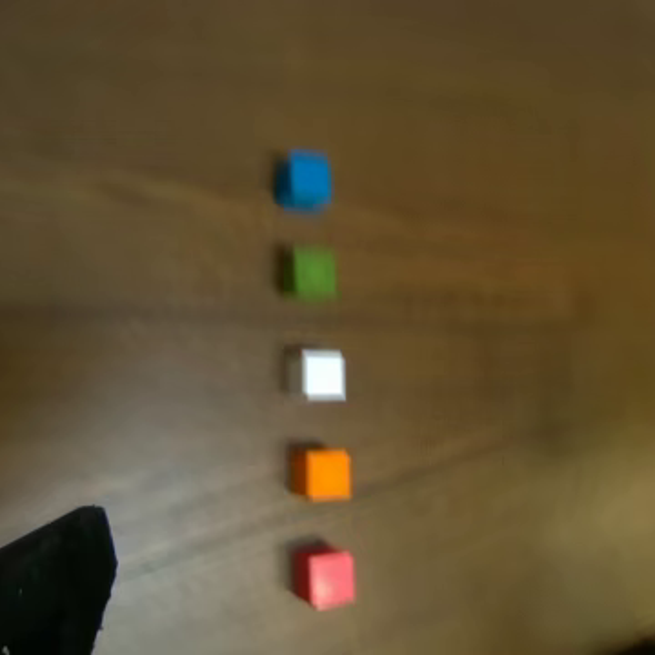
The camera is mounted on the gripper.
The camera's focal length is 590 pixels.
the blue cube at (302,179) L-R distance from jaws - Left by 72 mm.
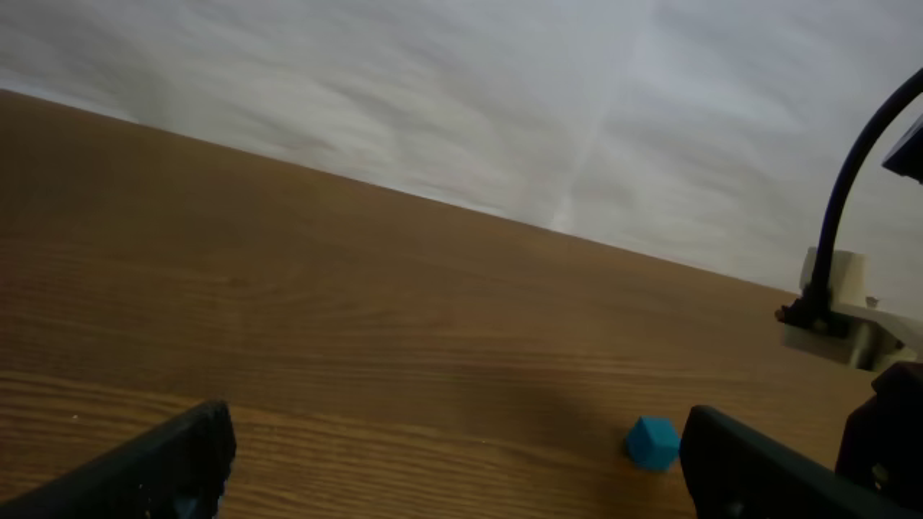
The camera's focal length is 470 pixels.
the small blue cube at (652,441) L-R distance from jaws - Right by 133 mm.
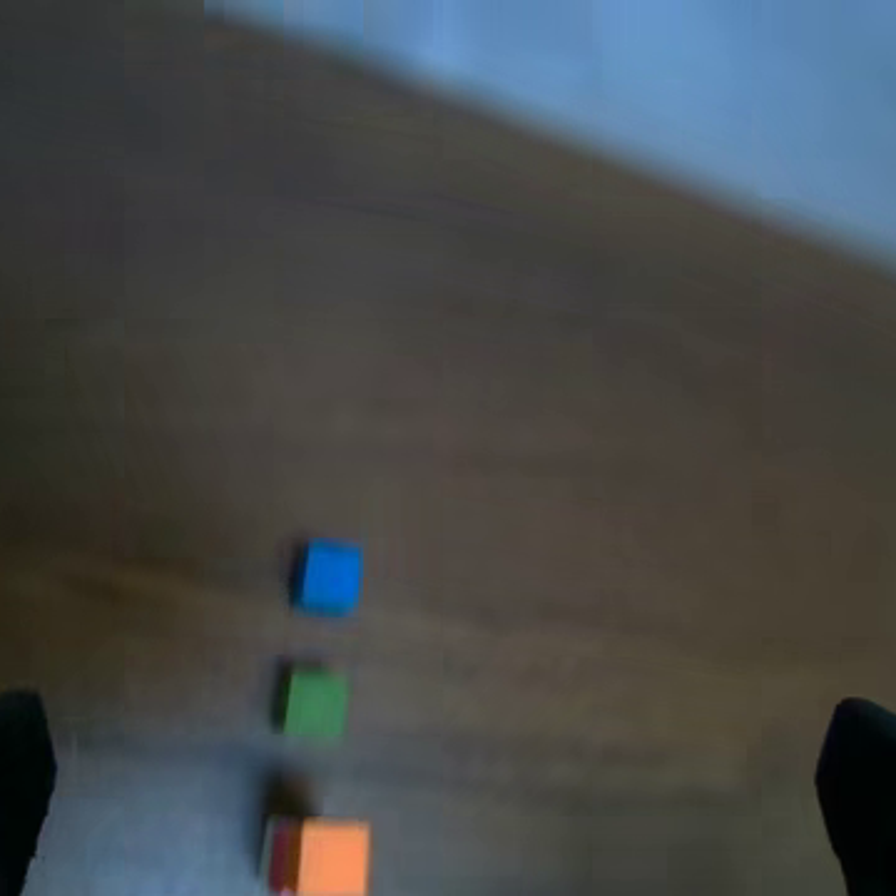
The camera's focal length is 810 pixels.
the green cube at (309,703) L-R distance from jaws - Left by 67 mm.
